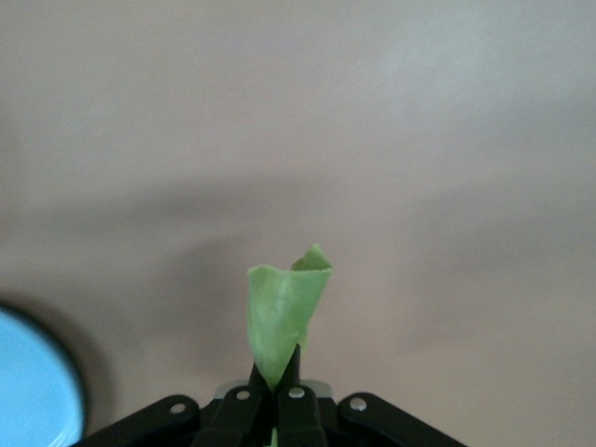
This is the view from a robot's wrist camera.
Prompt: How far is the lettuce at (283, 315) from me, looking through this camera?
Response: About 0.155 metres from the camera.

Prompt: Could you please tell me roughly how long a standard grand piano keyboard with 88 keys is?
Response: A standard 88-key piano keyboard is roughly 1.2 metres long.

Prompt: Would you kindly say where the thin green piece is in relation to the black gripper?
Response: Held between its jaws

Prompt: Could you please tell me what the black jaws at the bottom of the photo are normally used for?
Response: Gripping and holding things

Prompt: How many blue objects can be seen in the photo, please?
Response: One

